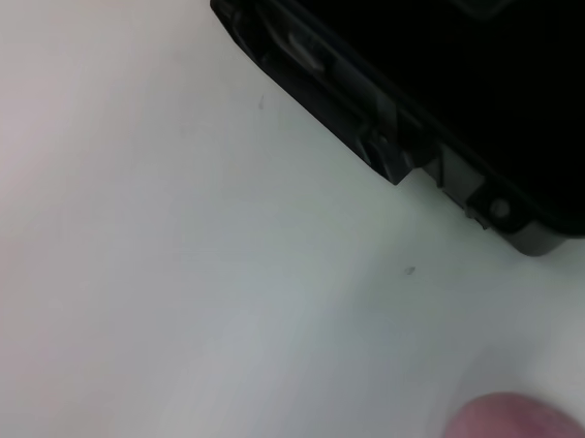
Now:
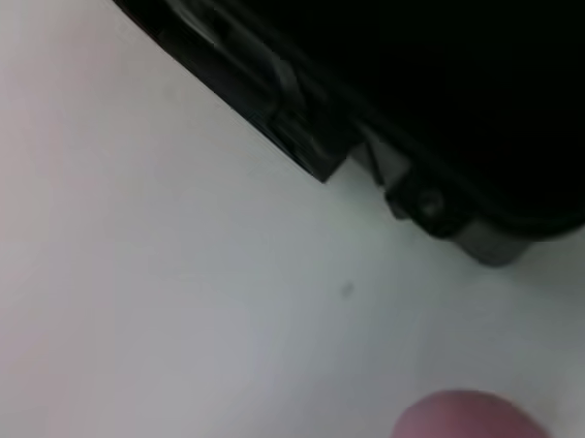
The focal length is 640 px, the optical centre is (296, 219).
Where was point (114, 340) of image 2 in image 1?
[217, 306]
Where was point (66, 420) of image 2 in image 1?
[178, 369]
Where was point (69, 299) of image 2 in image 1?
[179, 272]
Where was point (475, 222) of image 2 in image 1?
[532, 224]
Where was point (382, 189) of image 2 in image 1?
[444, 190]
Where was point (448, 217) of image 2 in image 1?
[512, 220]
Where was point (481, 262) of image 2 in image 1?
[521, 253]
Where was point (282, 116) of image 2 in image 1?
[375, 135]
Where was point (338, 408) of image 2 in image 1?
[401, 365]
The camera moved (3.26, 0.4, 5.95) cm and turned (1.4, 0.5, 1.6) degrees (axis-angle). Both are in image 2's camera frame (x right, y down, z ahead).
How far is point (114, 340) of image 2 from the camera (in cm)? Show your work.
Same point in image 1: (217, 306)
Lens distortion: small
Without the rotation = (217, 306) rotated by (-1.4, -0.5, -1.6) degrees = (214, 324)
Disparity in x = 214 - 114 = 100 px
Pixels from centre = 214 - 296 = -82 px
Depth = (focal length * move right - pixels from centre * move ahead) / disparity = (640 * 3.26 - (-82) * 5.95) / 100 = (2086.4 - (-487.9)) / 100 = 2574.3 / 100 = 25.7 cm
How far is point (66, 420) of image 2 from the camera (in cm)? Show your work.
Same point in image 1: (178, 369)
Lens distortion: small
Without the rotation = (178, 369) rotated by (-1.4, -0.5, -1.6) degrees = (176, 389)
Disparity in x = 176 - 66 = 110 px
Pixels from centre = 176 - 296 = -120 px
Depth = (focal length * move right - pixels from centre * move ahead) / disparity = (640 * 3.26 - (-120) * 5.95) / 110 = (2086.4 - (-714)) / 110 = 2800.4 / 110 = 25.5 cm
